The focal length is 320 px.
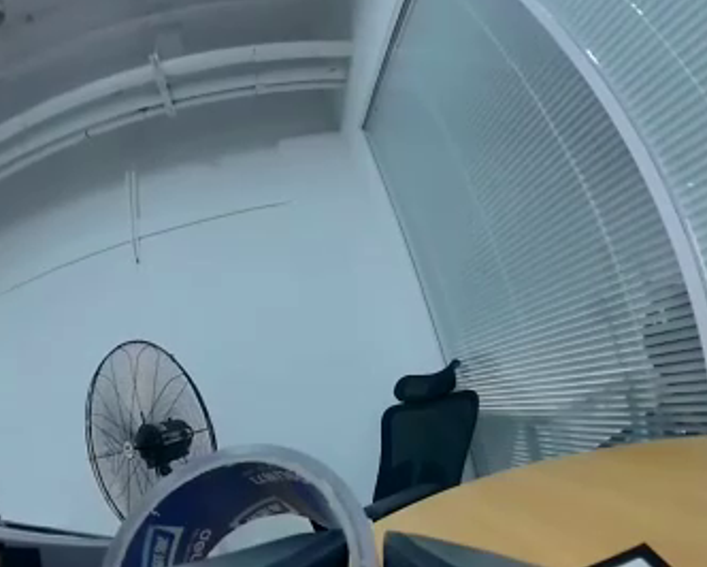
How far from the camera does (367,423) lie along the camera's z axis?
140.2 centimetres

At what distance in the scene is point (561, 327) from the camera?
779 millimetres

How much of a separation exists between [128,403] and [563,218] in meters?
1.476

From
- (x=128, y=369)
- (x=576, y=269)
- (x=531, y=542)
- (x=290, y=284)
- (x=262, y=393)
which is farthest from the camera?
(x=290, y=284)

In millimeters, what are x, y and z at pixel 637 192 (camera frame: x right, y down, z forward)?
(565, -221, 543)

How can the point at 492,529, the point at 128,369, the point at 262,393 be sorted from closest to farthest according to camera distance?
the point at 492,529, the point at 128,369, the point at 262,393

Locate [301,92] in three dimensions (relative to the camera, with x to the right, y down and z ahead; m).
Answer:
(-0.351, -1.321, 2.183)

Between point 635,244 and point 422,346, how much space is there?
0.998m

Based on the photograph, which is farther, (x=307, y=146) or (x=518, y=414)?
(x=307, y=146)

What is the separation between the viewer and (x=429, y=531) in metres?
0.426

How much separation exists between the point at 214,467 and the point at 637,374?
837 mm

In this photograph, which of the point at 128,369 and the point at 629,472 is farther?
the point at 128,369

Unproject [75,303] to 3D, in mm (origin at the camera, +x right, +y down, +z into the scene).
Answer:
(-1487, 17, 1454)

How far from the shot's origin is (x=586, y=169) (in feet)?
2.150

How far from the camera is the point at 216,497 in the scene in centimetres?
10.6

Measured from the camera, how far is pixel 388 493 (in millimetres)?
1053

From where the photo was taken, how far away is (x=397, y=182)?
1.549 meters

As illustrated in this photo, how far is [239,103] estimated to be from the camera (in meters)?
2.081

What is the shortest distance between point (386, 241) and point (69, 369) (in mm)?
1751

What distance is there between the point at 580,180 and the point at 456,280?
615 mm

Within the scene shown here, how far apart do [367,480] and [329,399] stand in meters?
0.432

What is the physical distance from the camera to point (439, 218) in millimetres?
1272

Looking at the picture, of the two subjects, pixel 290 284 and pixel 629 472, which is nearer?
pixel 629 472
